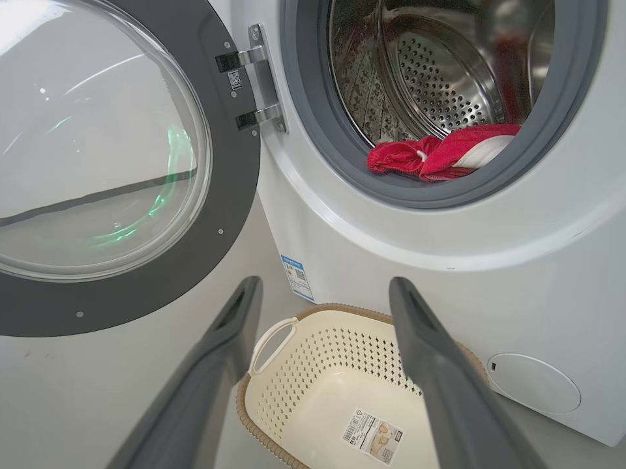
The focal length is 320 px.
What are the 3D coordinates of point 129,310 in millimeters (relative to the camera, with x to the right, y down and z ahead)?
(-230, 95, 393)

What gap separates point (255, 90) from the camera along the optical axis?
1.407ft

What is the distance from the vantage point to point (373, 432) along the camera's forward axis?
44.7cm

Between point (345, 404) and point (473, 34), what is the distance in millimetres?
654

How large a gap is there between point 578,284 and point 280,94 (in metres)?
0.410

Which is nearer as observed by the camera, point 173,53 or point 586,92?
point 586,92

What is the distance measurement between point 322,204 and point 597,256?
33.5 cm

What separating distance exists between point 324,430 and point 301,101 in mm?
472

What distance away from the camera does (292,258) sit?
641 mm

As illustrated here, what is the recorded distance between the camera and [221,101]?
1.314 feet

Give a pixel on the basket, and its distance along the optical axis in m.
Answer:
(316,364), 0.532 m

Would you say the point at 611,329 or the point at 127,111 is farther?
the point at 127,111

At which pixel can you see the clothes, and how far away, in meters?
(440, 153), 0.387 meters

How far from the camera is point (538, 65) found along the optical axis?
48.6cm

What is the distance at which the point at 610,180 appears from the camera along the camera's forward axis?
0.243 metres

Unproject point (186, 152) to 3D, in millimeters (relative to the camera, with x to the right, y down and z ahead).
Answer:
(-160, -104, 397)

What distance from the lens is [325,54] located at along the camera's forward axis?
42.6cm

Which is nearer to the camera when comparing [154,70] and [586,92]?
[586,92]

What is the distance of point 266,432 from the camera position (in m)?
0.433
